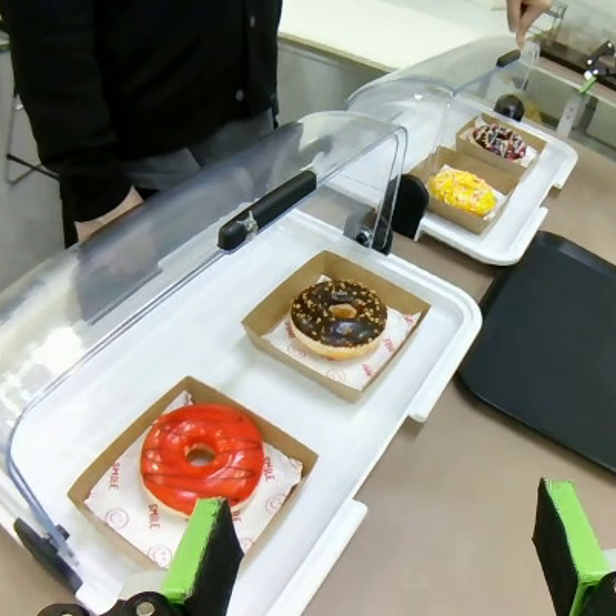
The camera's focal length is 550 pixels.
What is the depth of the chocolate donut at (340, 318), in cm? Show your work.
True size: about 9.1 cm
Edge pixels: (291, 319), (386, 319)
Size in the image = 386 - 291 = 95 px
Depth = focal length * true size / size in the image = 550 * 9.1 / 95 = 52.7 cm
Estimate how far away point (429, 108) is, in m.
0.693
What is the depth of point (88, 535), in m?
0.364
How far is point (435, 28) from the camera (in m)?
1.522
